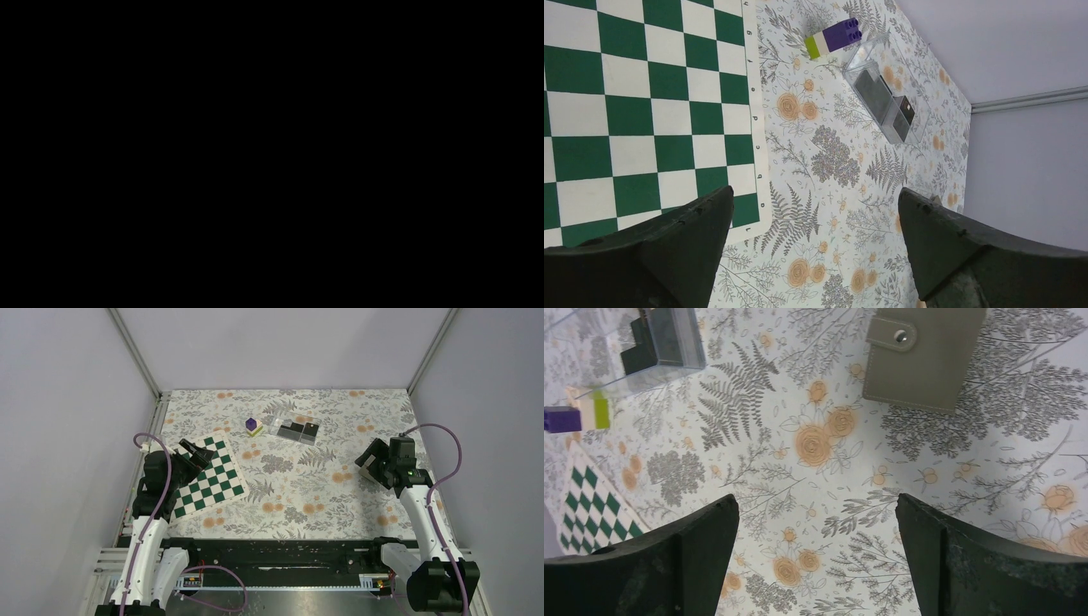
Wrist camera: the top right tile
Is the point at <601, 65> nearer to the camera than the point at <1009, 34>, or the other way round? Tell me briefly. The nearer one is the point at <601, 65>.
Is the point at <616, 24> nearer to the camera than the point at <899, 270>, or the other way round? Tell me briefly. The nearer one is the point at <616, 24>.
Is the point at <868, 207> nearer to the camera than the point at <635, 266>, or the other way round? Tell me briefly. The nearer one is the point at <635, 266>.
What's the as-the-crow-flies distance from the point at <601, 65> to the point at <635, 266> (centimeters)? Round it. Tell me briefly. I'd say 25 centimeters.
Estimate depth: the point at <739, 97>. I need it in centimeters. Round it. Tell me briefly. Roughly 34 centimeters.
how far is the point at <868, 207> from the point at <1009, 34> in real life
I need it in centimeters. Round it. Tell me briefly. About 54 centimeters.
